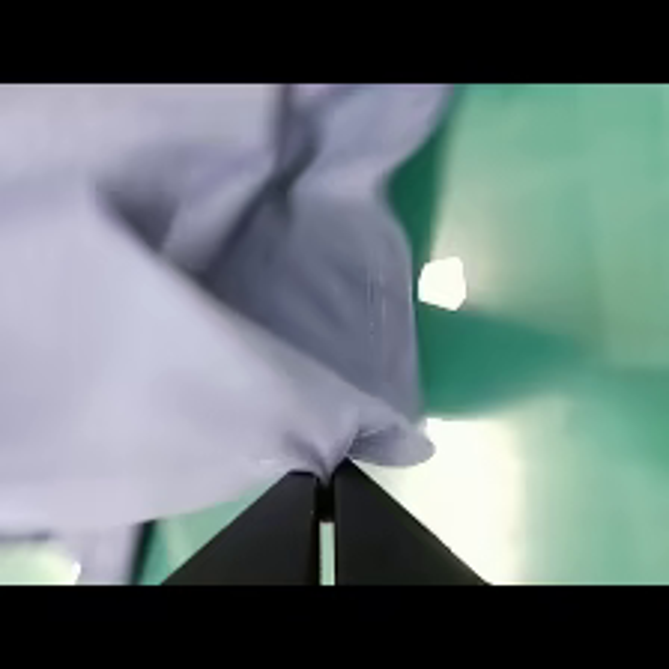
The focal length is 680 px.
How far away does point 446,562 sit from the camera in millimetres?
112

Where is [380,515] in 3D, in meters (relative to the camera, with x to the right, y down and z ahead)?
(0.017, 0.027, 0.130)

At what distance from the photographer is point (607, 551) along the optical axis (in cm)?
25.7

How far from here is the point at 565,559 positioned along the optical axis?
26.5cm

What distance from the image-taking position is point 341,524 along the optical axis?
12.9 cm

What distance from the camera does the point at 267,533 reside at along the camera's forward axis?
0.392 feet

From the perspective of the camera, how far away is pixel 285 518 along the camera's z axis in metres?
0.13

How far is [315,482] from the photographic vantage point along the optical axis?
147 mm

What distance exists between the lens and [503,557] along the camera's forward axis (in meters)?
0.28

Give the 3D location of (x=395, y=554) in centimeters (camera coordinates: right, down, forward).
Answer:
(1.7, 3.0, 11.3)

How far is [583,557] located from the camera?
26.1 cm
